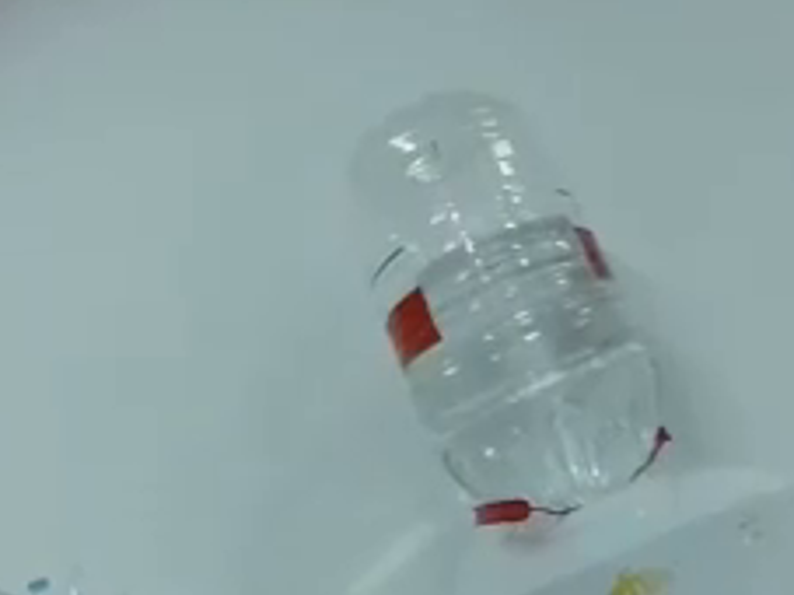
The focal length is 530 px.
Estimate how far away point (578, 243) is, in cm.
48.9
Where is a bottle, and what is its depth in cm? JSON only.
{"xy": [529, 372], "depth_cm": 45.5}
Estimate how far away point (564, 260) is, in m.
0.476
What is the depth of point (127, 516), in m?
0.753
